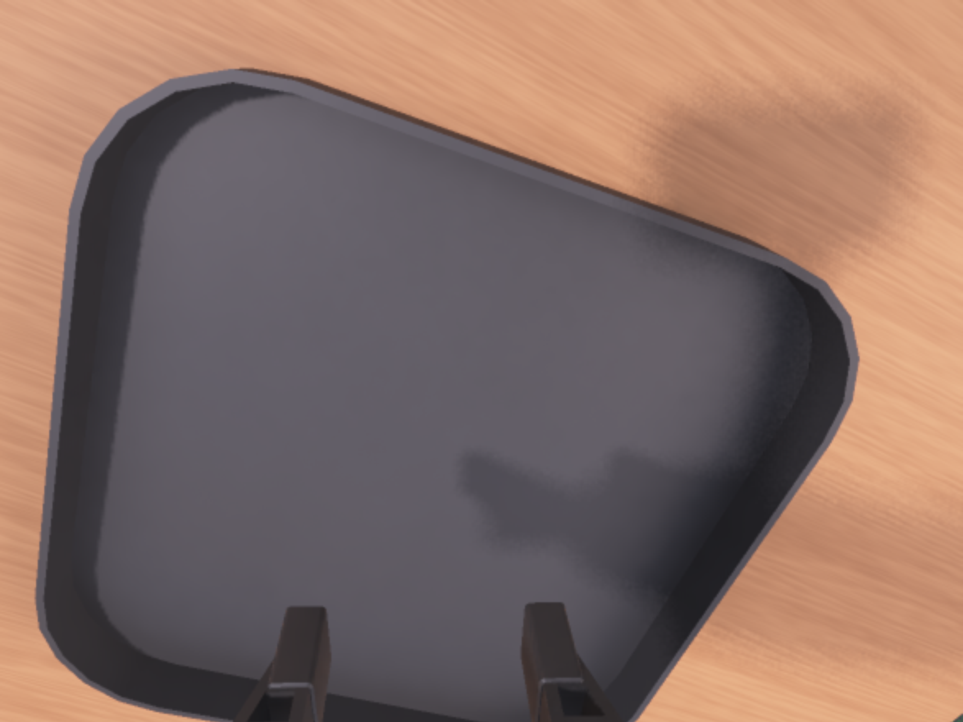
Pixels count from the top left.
- What does the arm have to do, in the gripper's frame, to bring its fingertips to the tray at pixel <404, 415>, in millimetres? Count right and up and forward as positive.
= [-7, 1, 96]
- Lateral shift needed to align the end effector with point <643, 235>, in millimetres? Use signs: + is right.
= 70
- how far up or down should you move the gripper, in its own frame, to line up on point <248, 667>, in millimetres? Use signs: + is up.
= -122
- Point <248, 667> — how far ahead of the fingertips along the approach axis, in millimetres?
= 93
